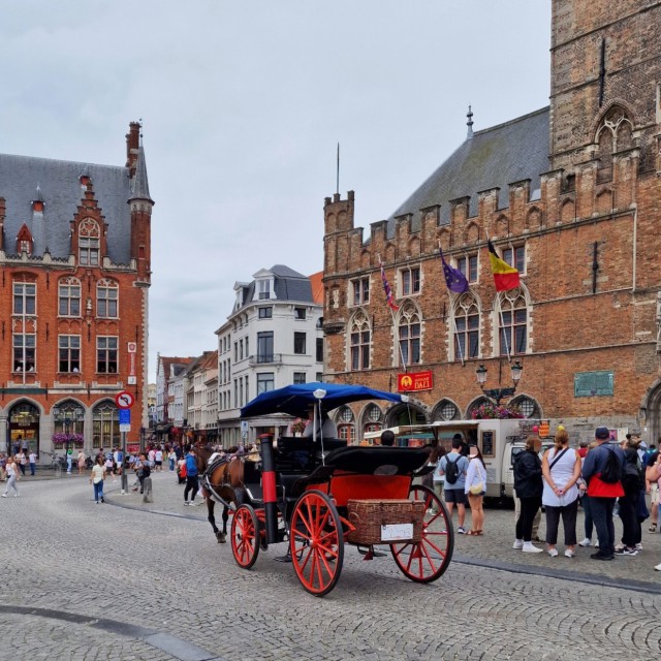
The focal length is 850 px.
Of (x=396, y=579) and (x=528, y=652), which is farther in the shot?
(x=396, y=579)

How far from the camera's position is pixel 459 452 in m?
14.8

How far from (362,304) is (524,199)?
971 centimetres

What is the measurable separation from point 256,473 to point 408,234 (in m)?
27.3

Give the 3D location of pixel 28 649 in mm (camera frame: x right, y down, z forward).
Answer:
(-2323, 2450, 6508)

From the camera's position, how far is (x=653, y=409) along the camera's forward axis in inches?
1107

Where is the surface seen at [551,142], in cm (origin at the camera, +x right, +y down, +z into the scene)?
(888, -759, 3406)

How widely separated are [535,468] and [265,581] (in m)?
4.52

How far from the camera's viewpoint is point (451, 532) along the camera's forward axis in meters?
8.94

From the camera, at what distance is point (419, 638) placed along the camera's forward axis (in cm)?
671

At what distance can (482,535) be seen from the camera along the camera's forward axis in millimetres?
14258

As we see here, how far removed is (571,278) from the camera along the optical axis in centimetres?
3070

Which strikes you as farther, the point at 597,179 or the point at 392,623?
the point at 597,179

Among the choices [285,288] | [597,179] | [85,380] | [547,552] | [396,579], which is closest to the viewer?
[396,579]

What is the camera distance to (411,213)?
37625 mm

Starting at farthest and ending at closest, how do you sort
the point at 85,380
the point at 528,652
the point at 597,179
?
the point at 85,380 → the point at 597,179 → the point at 528,652

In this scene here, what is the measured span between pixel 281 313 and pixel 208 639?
185 feet

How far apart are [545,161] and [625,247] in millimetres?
7076

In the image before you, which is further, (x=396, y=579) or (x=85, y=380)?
(x=85, y=380)

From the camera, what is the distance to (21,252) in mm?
52188

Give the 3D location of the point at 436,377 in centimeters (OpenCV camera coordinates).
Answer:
(443, 197, 3544)

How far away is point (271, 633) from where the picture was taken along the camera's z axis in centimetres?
693

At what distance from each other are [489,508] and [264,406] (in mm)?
11001
